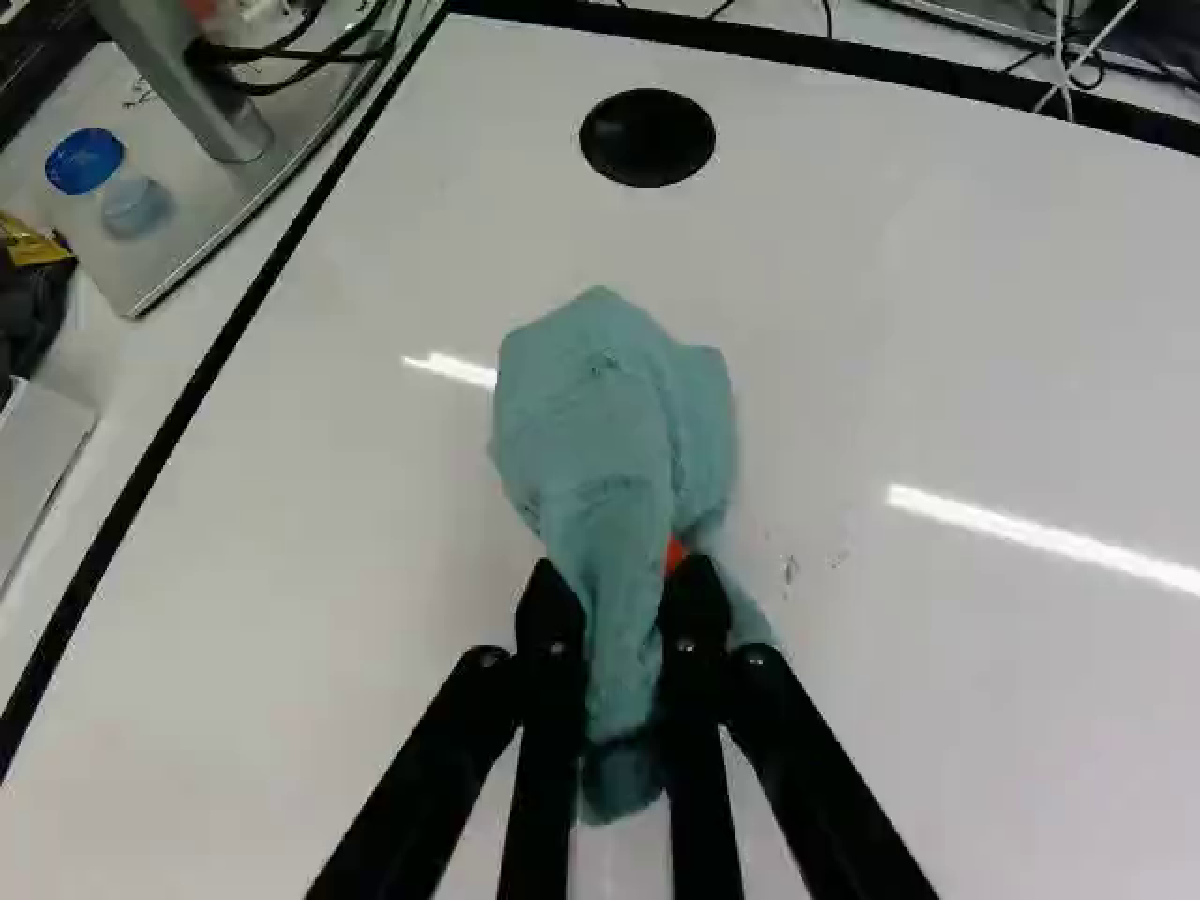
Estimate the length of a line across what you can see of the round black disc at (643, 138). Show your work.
Physical size ≈ 8.5 cm
Edges: (580, 138), (715, 138)
Apparent size = 715 - 580 = 135 px
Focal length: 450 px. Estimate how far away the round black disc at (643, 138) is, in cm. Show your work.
Depth = focal length * physical size / apparent size = 450 * 8.5 / 135 = 28.3 cm
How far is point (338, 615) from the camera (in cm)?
19.0
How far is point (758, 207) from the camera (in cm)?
26.2
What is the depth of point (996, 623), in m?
0.188
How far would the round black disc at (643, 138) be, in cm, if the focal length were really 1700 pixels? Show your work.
Depth = focal length * physical size / apparent size = 1700 * 8.5 / 135 = 107.0 cm
